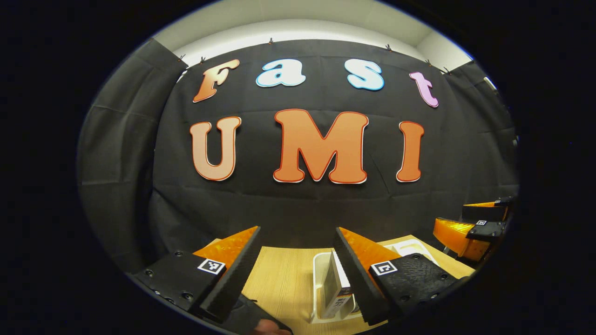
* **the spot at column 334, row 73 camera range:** 50 centimeters.
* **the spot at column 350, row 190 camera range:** 57 centimeters.
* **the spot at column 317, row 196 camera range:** 58 centimeters.
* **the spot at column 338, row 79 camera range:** 51 centimeters.
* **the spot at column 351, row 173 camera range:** 55 centimeters.
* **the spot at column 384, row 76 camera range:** 46 centimeters.
